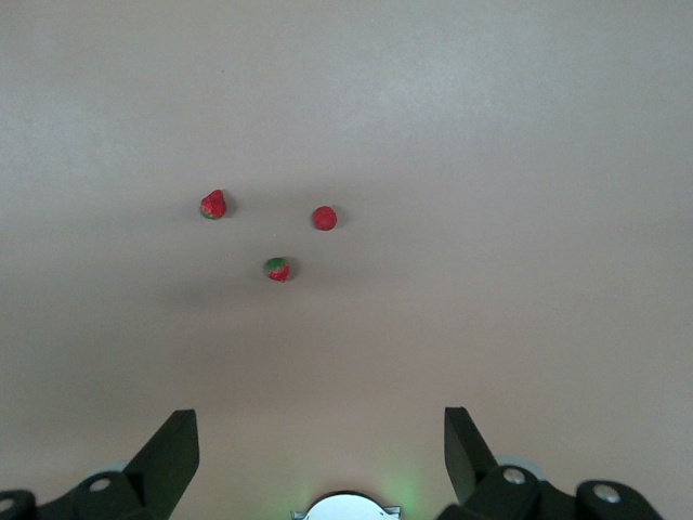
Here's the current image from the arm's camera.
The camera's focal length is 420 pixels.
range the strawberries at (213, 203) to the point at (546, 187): 0.435 meters
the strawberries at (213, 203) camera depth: 0.544 meters
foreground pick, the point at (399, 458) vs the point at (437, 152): The point at (437, 152)
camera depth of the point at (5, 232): 0.584 meters
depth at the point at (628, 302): 0.590 meters
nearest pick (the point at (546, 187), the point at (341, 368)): The point at (546, 187)
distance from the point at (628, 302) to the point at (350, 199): 0.421 meters
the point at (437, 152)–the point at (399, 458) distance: 0.487 meters
